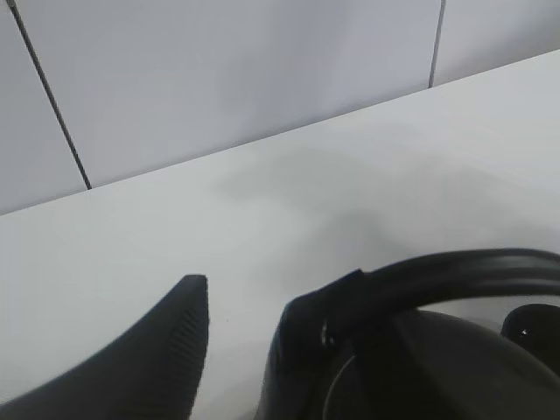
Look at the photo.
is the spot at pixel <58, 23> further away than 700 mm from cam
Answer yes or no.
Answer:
No
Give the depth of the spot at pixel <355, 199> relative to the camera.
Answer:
Maybe 37.1 cm.
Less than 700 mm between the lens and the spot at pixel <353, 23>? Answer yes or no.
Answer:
Yes
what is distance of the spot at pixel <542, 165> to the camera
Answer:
I'd estimate 38.7 cm.
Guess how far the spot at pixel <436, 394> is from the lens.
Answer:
It's roughly 6.6 cm from the lens.
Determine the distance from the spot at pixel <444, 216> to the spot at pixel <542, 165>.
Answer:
~11.8 cm
